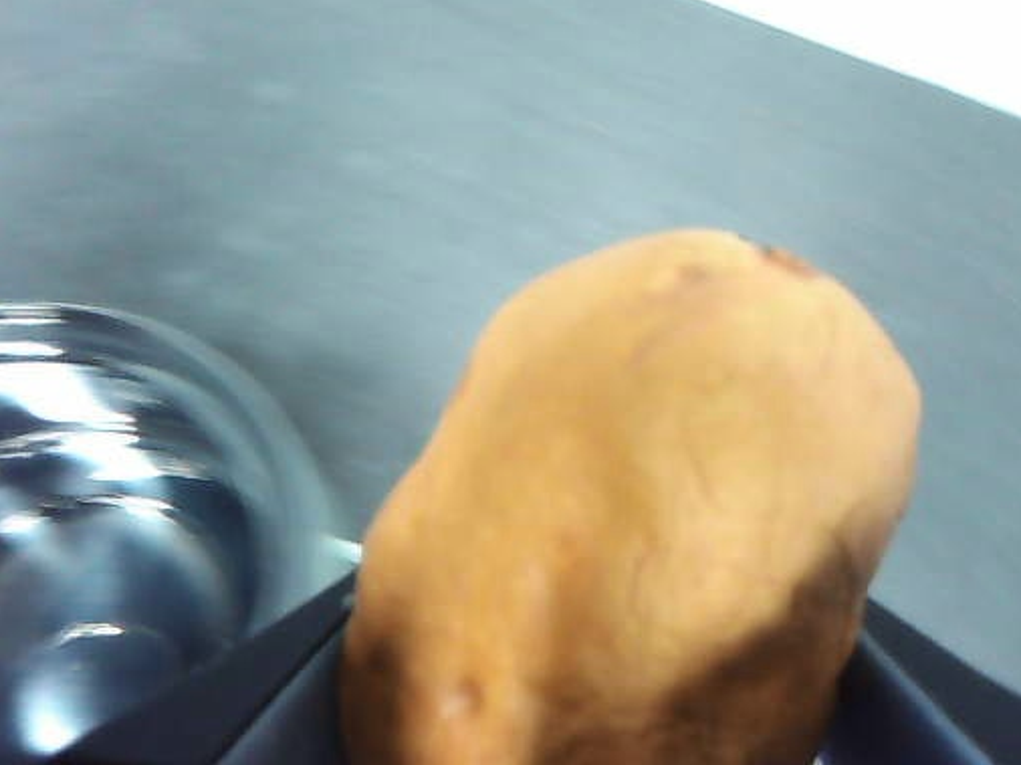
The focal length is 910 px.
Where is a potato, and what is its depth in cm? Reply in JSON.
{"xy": [628, 564], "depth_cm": 7.9}
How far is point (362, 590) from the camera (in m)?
0.101
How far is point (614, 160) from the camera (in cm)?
58.0
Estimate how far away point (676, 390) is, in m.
0.084
